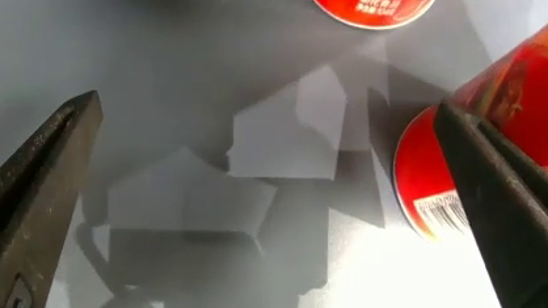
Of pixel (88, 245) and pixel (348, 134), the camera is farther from pixel (348, 134).
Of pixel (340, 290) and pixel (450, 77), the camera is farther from pixel (450, 77).
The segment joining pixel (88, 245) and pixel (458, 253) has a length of 14.7 cm.
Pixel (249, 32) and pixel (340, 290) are 11.5 cm apart.
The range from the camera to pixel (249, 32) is 19.1 cm.
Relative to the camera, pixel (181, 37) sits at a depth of 18.6 cm.
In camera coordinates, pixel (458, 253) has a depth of 18.2 cm.
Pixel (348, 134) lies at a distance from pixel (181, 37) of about 8.4 cm.
